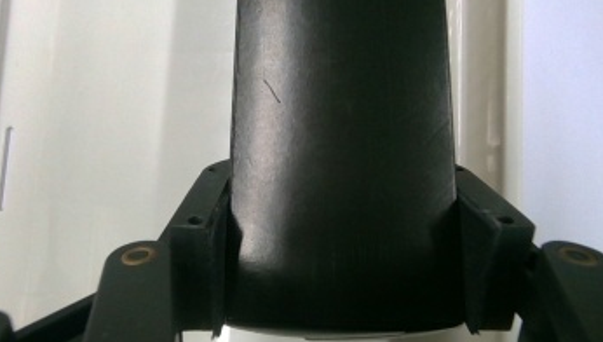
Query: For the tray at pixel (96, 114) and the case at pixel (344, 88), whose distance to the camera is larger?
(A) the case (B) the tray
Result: (B) the tray
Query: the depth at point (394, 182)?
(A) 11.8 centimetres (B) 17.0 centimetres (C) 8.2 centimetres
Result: (C) 8.2 centimetres
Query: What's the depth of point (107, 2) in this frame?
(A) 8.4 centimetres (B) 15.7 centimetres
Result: (B) 15.7 centimetres
